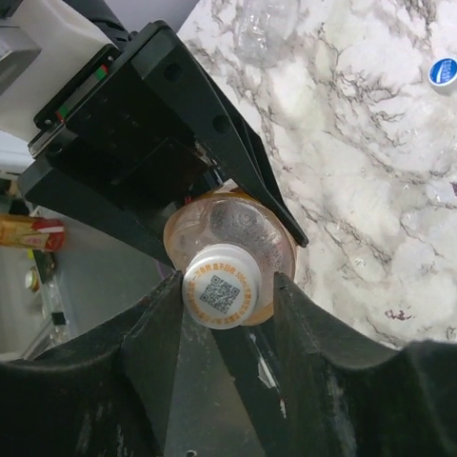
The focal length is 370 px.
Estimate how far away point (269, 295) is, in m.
0.177
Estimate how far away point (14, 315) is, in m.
2.251
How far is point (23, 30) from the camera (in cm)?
12.8
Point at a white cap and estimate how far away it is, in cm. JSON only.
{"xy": [221, 281], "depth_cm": 13.6}
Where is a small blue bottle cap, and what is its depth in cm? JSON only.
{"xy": [446, 70], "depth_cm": 35.5}
